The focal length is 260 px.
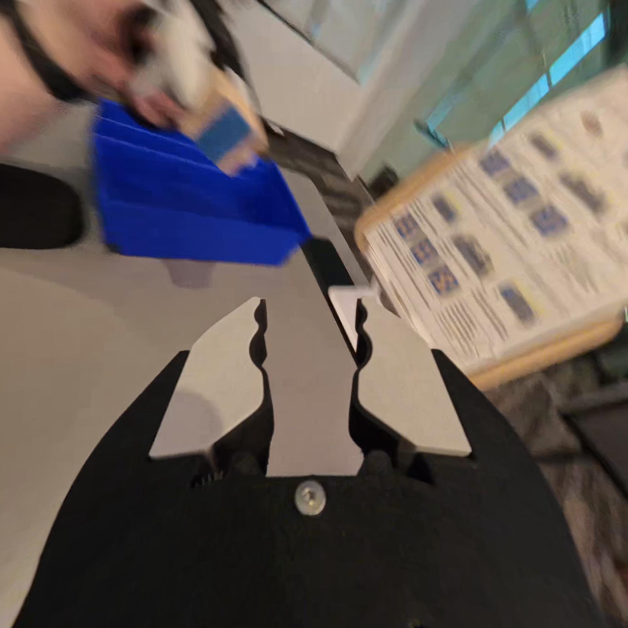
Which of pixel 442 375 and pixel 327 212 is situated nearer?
pixel 442 375

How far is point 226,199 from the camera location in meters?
0.555

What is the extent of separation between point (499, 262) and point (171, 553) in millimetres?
449

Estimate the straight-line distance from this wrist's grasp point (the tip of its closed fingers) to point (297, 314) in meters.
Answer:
0.349

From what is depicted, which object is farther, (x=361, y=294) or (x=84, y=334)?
(x=361, y=294)

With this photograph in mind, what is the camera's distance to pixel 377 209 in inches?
19.23

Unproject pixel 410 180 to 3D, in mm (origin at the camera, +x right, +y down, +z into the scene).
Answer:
(170, -233, 461)

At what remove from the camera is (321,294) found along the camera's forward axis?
56.2 cm

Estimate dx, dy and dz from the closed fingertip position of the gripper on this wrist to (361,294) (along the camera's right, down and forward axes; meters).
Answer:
(0.116, -0.040, 0.492)

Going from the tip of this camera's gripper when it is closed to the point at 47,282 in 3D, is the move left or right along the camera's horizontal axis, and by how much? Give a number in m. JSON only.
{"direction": "left", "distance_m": 0.307}

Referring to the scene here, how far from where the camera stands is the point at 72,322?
296 millimetres

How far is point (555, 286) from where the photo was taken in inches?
13.28

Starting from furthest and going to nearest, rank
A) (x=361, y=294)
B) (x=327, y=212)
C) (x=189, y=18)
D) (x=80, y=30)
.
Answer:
(x=327, y=212) → (x=361, y=294) → (x=80, y=30) → (x=189, y=18)

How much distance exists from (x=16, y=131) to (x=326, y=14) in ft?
10.282

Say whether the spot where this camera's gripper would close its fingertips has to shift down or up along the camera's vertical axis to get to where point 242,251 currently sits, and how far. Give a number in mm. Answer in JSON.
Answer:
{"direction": "up", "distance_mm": 100}

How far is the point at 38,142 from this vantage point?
39.4 cm

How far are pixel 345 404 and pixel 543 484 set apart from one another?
40.4cm

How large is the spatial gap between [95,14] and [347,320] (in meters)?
0.492

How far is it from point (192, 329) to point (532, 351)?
0.454m

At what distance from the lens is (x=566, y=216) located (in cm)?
34.7

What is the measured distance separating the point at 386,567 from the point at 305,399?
0.376 m

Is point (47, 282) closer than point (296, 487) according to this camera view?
No

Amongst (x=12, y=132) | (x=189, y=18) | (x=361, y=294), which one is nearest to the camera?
(x=189, y=18)

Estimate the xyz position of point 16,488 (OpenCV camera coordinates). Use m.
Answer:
(-0.243, 0.142, 0.215)

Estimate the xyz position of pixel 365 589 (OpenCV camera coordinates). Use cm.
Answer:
(0.8, 4.2, 4.0)

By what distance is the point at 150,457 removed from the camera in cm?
6.1

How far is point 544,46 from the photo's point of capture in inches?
133.03
